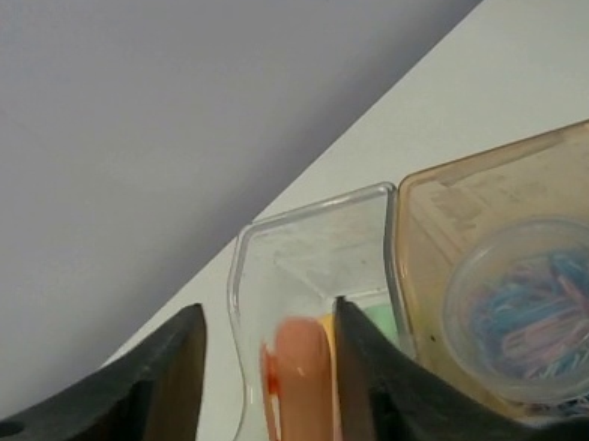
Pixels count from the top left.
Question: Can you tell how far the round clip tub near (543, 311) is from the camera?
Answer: It's 7.0 in away.

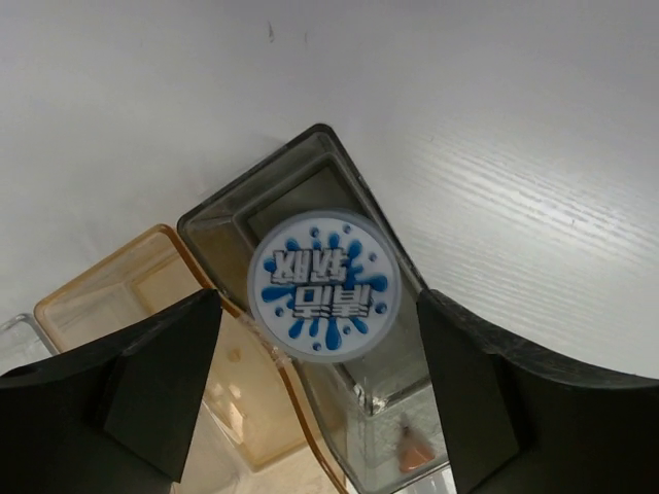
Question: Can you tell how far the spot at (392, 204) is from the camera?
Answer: It's 9.0 in away.

